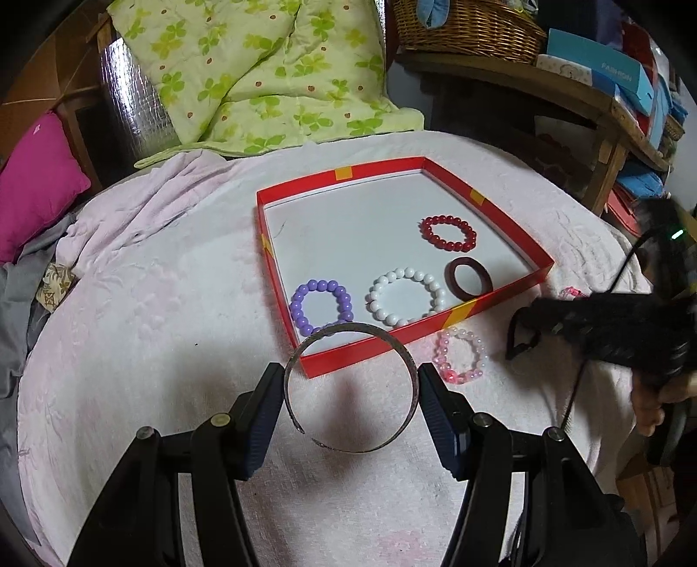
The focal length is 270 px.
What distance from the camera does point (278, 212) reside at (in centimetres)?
32.8

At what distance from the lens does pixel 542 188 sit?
39.0cm

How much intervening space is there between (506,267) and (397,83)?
97.3 cm

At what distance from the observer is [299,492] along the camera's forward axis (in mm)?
141

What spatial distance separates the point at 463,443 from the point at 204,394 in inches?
7.81

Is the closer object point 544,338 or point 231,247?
point 544,338

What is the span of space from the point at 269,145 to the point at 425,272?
1.758 feet

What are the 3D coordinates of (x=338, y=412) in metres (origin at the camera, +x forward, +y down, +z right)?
(0.175, 0.079, -0.007)

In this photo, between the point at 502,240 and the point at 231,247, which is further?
the point at 231,247

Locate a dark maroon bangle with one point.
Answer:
(468,278)

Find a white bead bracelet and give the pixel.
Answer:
(406,298)

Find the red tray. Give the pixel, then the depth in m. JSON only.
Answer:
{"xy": [435, 324], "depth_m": 0.195}

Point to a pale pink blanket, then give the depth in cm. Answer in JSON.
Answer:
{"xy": [152, 326], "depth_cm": 23.2}

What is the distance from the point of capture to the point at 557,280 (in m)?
0.236

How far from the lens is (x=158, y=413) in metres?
0.173

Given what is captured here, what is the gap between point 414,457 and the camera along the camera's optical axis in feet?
0.496

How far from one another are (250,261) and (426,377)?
0.241 metres

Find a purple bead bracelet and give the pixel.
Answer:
(321, 306)

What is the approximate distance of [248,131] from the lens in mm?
595

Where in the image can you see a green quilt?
(270, 70)

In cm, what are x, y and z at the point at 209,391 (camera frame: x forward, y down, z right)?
(18.9, 7.5, -11.4)

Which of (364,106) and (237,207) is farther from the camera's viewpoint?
(364,106)

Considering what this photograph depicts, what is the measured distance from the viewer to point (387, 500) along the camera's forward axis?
0.442ft
